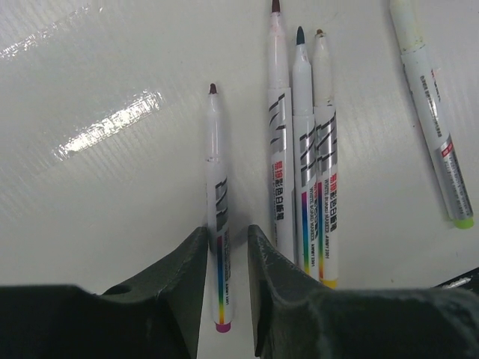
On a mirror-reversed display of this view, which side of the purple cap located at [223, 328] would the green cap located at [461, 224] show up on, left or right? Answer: left
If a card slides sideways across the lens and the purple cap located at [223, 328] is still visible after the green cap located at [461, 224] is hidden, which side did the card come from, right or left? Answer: right
